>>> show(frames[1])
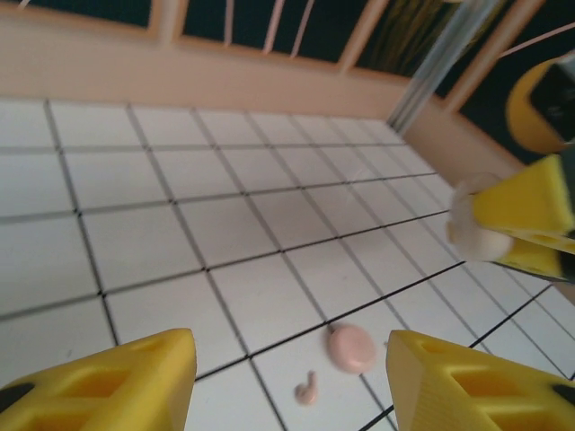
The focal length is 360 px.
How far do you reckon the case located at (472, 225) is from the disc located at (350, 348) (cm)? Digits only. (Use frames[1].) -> 21.6
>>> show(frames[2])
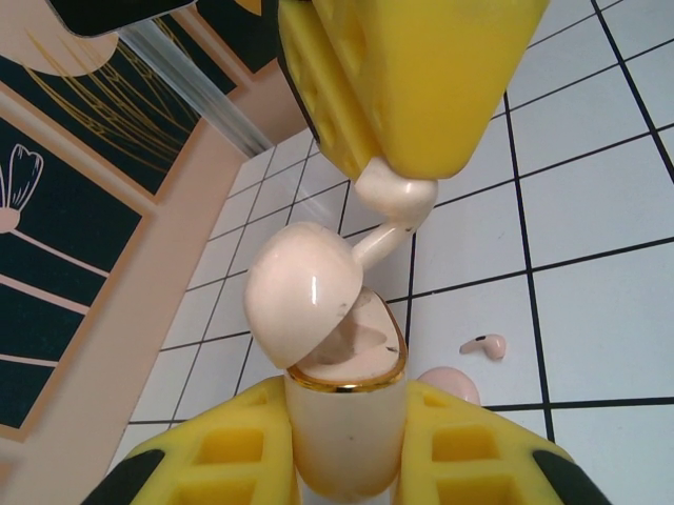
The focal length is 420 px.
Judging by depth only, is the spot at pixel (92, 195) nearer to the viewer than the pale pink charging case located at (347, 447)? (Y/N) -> N.
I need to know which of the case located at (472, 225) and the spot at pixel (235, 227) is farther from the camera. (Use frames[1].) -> spot at pixel (235, 227)
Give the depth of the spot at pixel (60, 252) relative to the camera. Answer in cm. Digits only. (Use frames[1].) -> 32.1
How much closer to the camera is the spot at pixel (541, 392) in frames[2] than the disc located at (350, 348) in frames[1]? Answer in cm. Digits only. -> 9.3
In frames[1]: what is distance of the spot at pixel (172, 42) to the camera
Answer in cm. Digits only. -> 48.2
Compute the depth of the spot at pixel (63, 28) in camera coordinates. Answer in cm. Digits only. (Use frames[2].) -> 59.9
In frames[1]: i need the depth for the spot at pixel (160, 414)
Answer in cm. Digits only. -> 6.8
